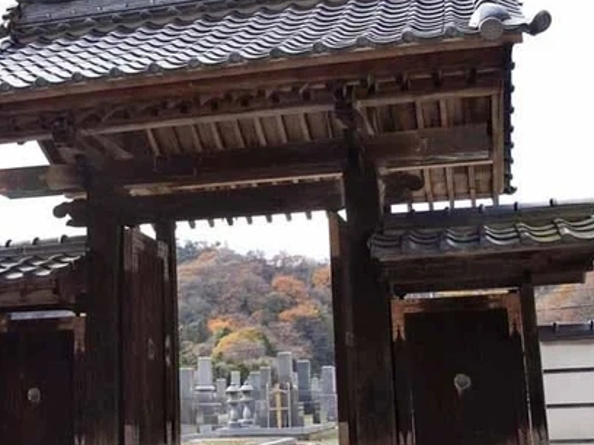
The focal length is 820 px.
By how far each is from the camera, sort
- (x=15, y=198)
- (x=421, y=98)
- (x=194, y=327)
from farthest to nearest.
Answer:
(x=194, y=327)
(x=15, y=198)
(x=421, y=98)

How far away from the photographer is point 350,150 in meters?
6.89

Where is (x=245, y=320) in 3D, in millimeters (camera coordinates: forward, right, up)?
(42571, -2706, -5133)

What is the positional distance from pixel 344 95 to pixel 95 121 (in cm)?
203

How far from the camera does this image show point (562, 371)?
6821 millimetres

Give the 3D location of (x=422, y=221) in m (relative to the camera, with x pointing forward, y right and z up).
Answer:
(6.81, 1.03, 0.00)

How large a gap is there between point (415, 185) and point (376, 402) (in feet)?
6.67

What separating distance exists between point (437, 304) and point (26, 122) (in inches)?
144

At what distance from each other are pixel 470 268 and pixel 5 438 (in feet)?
14.1

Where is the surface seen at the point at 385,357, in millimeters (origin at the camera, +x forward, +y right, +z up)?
(6533, 693, -1067)

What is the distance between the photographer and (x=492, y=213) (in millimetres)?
6842

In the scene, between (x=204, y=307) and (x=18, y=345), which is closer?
(x=18, y=345)

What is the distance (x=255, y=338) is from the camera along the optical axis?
3855 centimetres

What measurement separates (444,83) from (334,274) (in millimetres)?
2005

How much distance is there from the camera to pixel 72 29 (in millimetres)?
8213

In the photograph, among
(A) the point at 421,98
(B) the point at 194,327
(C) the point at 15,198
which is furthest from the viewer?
(B) the point at 194,327

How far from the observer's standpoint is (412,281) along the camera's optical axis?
6615mm

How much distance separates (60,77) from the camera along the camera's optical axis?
19.9 ft

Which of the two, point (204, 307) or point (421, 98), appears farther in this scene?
point (204, 307)

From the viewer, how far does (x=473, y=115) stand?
24.3ft

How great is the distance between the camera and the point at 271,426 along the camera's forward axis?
20.1 meters

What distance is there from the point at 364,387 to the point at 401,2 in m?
3.43
